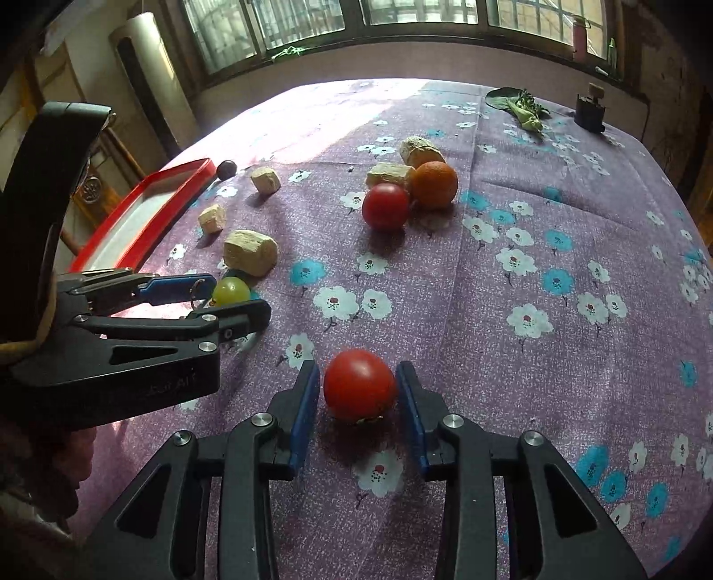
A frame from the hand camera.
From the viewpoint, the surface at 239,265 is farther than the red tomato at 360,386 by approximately 3.1 inches.
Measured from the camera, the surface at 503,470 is 2.4 inches away.
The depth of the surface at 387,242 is 7.1 inches.
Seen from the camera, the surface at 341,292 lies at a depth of 6.4 inches.
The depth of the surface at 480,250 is 6.3 inches.
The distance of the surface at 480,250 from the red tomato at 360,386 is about 4.6 inches.
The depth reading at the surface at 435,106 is 13.3 inches.
